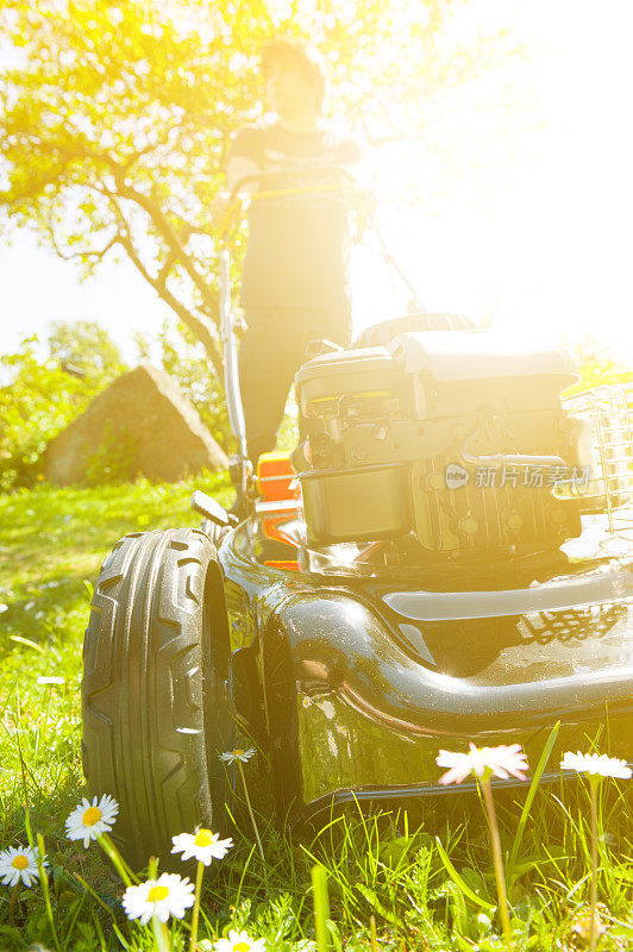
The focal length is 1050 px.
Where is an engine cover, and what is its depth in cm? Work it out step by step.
Location: (438, 443)
Edges: (307, 436), (576, 450)
Apparent size = √((576 − 307)² + (450 − 436)²) = 269 px
Real size ≈ 30.0 cm
Distance = focal length × real size ÷ apparent size = 1050 × 30.0 ÷ 269 = 117.1 cm
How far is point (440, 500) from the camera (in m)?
1.18
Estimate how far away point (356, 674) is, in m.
1.07
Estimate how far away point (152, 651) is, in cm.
105.9
